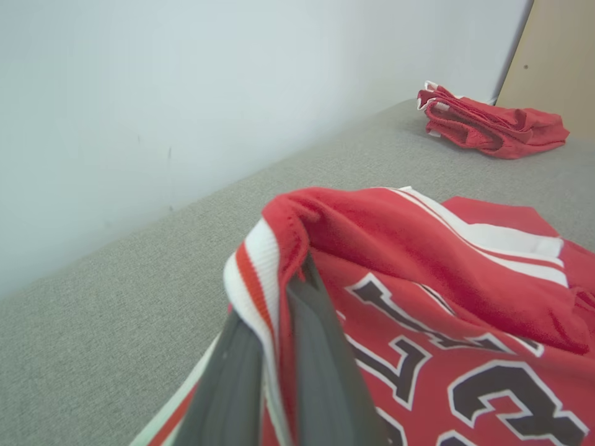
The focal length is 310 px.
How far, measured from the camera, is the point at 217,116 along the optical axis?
45.0cm

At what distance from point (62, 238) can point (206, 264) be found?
0.871 feet

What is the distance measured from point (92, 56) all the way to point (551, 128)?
568mm

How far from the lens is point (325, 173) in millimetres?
366

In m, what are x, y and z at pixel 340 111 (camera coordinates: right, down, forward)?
(0.090, -0.236, 0.642)

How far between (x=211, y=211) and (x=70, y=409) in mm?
204

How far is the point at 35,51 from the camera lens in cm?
27.0

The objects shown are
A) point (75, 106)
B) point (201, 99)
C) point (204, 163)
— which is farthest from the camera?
point (204, 163)

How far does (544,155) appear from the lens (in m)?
0.391

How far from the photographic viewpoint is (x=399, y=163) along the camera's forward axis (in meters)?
0.373

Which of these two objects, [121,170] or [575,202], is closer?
[575,202]

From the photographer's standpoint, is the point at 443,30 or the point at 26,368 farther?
the point at 443,30

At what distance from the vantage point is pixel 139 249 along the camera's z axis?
284 millimetres

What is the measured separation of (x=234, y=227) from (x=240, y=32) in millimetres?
295

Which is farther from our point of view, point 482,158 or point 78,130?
point 482,158

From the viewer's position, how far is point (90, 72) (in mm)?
312

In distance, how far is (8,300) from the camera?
0.809 feet

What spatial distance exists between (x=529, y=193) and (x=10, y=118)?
1.806ft

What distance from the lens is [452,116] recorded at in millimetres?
395

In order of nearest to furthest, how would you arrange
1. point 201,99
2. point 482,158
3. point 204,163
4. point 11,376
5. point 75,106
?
point 11,376 → point 75,106 → point 482,158 → point 201,99 → point 204,163

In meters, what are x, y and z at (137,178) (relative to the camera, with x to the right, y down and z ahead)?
(-0.227, -0.064, 0.410)

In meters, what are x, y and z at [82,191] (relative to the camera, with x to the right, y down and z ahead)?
(-0.279, -0.040, 0.367)

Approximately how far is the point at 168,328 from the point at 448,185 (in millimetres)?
306
